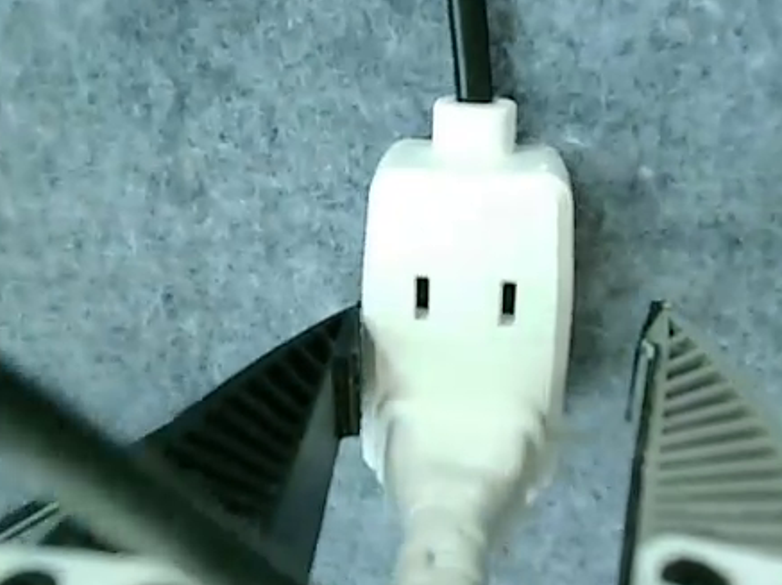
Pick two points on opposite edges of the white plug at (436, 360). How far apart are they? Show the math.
Physical size ≈ 2.9 cm
Edge pixels: (366, 358), (567, 365)
Apparent size = √((567 − 366)² + (365 − 358)²) = 201 px
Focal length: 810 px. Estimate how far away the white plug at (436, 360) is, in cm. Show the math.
Distance from the camera = focal length × physical size / apparent size = 810 × 2.9 / 201 = 11.7 cm
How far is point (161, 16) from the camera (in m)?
0.117
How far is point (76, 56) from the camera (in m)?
0.120
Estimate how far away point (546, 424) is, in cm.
11.4
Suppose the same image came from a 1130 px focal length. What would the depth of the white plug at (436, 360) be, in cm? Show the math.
Distance from the camera = focal length × physical size / apparent size = 1130 × 2.9 / 201 = 16.3 cm
